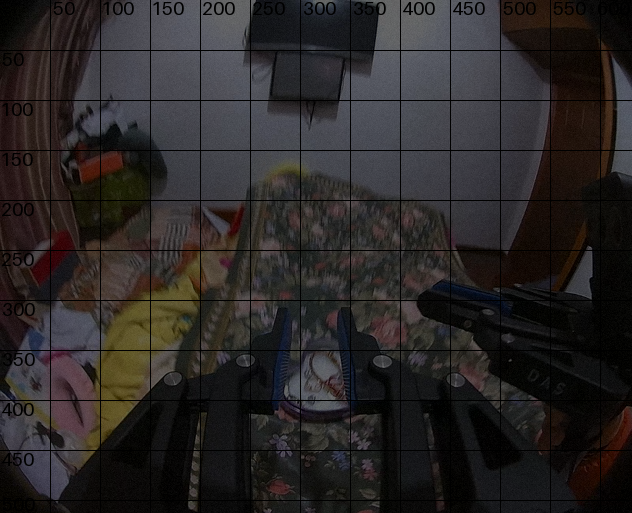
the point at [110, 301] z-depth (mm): 457
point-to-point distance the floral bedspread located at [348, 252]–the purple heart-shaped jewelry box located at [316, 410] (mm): 440
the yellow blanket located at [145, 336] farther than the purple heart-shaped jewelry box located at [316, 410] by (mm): 106
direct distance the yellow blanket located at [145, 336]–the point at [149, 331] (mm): 13
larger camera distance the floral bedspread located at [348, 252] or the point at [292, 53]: point at [292, 53]
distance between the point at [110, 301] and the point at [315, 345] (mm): 573
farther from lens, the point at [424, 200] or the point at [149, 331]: point at [424, 200]
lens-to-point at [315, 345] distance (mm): 274
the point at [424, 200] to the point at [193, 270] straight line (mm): 1585
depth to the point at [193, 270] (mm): 543
